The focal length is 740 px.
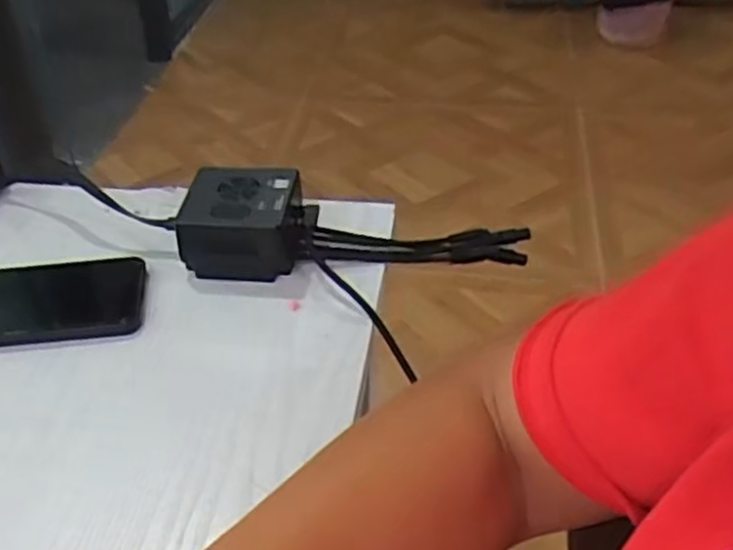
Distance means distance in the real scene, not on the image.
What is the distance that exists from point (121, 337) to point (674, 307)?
33.4 centimetres

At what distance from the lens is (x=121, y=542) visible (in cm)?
35.9

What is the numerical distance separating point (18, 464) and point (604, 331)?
317 mm

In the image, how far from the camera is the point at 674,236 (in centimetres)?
178.2

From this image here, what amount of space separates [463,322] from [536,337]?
1202mm

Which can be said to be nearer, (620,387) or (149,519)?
(620,387)

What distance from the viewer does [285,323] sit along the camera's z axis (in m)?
0.488

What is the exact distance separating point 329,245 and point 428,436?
0.232m

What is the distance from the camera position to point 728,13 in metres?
2.404

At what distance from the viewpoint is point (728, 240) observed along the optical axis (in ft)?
0.874

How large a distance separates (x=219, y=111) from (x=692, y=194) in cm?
126.1

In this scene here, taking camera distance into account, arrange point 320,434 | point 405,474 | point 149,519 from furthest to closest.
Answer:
point 320,434 → point 149,519 → point 405,474

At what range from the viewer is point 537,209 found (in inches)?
64.90

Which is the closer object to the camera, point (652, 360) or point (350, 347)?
point (652, 360)

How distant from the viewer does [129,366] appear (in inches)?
17.91

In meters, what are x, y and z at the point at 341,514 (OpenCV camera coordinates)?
(-0.011, 0.099, 0.304)

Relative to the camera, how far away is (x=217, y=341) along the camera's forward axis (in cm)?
47.2

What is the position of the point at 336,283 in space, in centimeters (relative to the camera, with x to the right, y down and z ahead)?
(-2.2, 0.6, 50.3)

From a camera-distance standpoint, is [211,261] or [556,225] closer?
[211,261]

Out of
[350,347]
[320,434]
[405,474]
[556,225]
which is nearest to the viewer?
[405,474]

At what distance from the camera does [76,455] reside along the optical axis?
1.307 feet

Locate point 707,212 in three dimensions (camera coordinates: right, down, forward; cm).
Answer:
(73.8, -13.3, 180.1)

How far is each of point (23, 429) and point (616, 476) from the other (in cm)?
32.2
